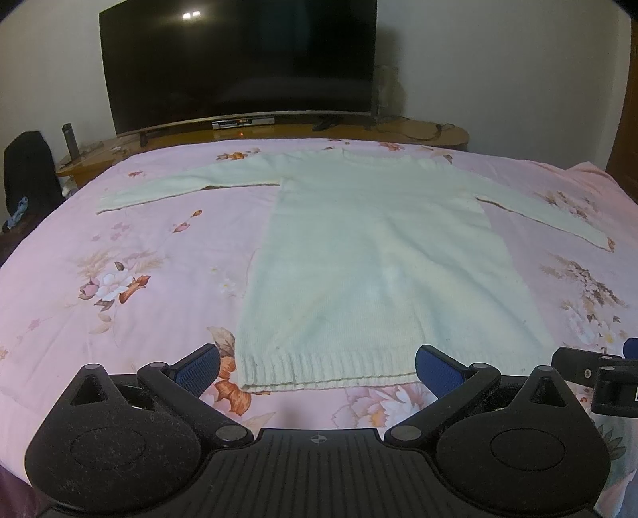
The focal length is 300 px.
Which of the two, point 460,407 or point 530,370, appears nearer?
point 460,407

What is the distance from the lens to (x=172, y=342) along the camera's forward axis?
0.269 meters

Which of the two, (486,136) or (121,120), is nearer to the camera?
(121,120)

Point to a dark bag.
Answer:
(27, 171)

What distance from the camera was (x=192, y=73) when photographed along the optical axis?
0.920 m

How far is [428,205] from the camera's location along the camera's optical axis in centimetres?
48.3

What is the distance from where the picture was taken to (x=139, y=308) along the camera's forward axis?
0.297 m

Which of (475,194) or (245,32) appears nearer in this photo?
(475,194)

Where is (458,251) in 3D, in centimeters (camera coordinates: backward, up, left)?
(-39.2, 3.7, -19.4)

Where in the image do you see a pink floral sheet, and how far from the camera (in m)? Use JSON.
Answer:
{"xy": [119, 279], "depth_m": 0.330}

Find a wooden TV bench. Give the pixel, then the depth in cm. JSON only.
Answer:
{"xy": [419, 134], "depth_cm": 108.5}

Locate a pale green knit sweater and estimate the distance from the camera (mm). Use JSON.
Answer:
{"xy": [367, 259], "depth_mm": 370}

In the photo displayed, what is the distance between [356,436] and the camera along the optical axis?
63 mm

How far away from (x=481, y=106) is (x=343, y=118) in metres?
0.759

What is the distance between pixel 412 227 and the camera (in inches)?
16.93

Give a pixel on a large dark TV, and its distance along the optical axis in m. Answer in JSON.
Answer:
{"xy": [239, 63], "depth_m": 0.914}

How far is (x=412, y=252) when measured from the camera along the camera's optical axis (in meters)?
0.381

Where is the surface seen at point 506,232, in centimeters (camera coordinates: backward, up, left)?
(-44.2, 7.8, -31.9)

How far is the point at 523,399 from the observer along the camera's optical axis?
2.59 inches

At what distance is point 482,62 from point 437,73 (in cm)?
26.4

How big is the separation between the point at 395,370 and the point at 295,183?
0.386 metres

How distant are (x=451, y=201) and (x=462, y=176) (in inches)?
6.18
